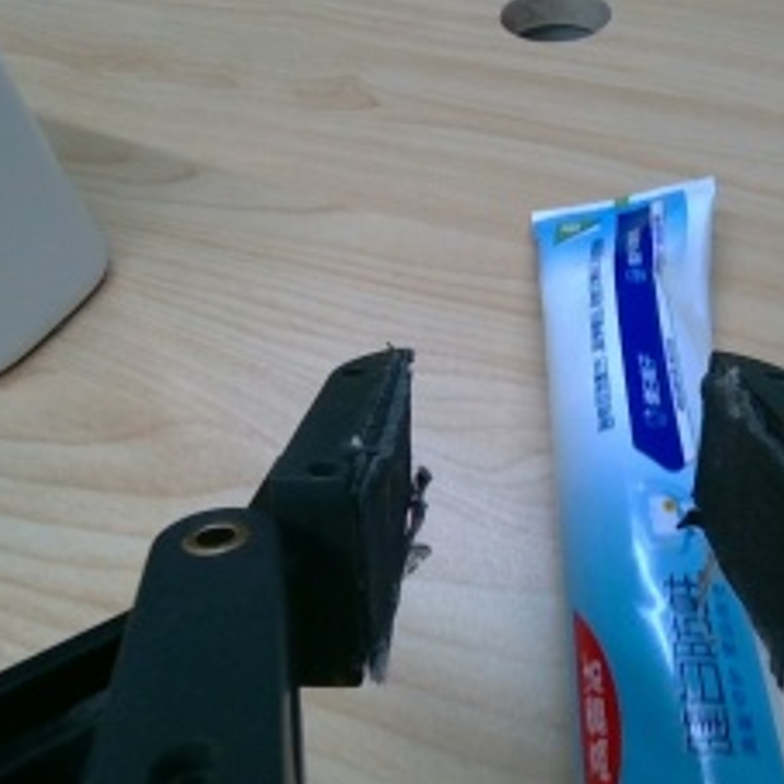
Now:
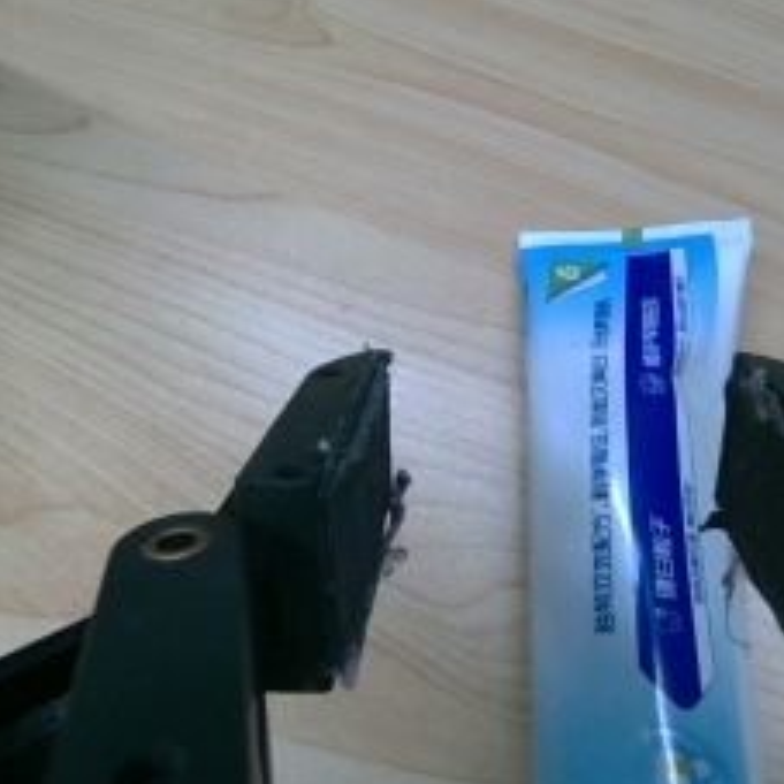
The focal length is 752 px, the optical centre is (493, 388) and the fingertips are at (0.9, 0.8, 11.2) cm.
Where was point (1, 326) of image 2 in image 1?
[134, 308]
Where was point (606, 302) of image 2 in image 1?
[600, 243]
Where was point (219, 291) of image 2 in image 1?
[298, 272]
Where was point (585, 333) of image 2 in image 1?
[584, 269]
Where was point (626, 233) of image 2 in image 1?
[617, 200]
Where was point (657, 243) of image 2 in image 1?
[641, 202]
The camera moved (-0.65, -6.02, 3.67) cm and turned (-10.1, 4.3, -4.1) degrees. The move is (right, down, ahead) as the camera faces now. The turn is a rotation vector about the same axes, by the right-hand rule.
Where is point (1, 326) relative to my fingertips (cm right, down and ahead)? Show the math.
Same point in image 1: (134, 308)
Lens distortion: small
With the camera's turn undone = (134, 308) rotated by (10.1, -4.3, 4.1) degrees = (58, 134)
Parallax in y = 134 − 326 = -192 px
Pixels from centre = 134 − 388 = -254 px
Depth = (focal length × move down − pixels from centre × move ahead) ÷ parallax = (752 × (-6.02) − (-254) × 3.67) ÷ (-192) = (-4527.04 − (-932.18)) ÷ (-192) = -3594.86 ÷ (-192) = 18.7 cm
Right of the camera = (x − centre x) × depth ÷ focal length = (1 − 493) × 18.7 ÷ 752 = -12.2 cm
Down from the camera = (y − centre y) × depth ÷ focal length = (326 − 388) × 18.7 ÷ 752 = -1.5 cm
From the fingertips = (right, down, depth) − fingertips = (-12.2, -1.5, 18.7) − (0.9, 0.8, 11.2) = (-13.1, -2.3, 7.5) cm
Between the fingers? no
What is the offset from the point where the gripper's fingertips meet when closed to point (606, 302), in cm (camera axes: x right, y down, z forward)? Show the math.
Same point in image 1: (600, 243)
Lens distortion: small
With the camera's turn undone = (600, 243) rotated by (10.1, -4.3, 4.1) degrees = (562, 108)
Parallax in y = 108 − 302 = -194 px
Pixels from centre = 108 − 388 = -280 px
Depth = (focal length × move down − pixels from centre × move ahead) ÷ parallax = (752 × (-6.02) − (-280) × 3.67) ÷ (-194) = (-4527.04 − (-1027.6)) ÷ (-194) = -3499.44 ÷ (-194) = 18.0 cm
Right of the camera = (x − centre x) × depth ÷ focal length = (606 − 493) × 18.0 ÷ 752 = 2.7 cm
Down from the camera = (y − centre y) × depth ÷ focal length = (302 − 388) × 18.0 ÷ 752 = -2.1 cm
From the fingertips = (right, down, depth) − fingertips = (2.7, -2.1, 18.0) − (0.9, 0.8, 11.2) = (1.8, -2.9, 6.8) cm
Between the fingers? no
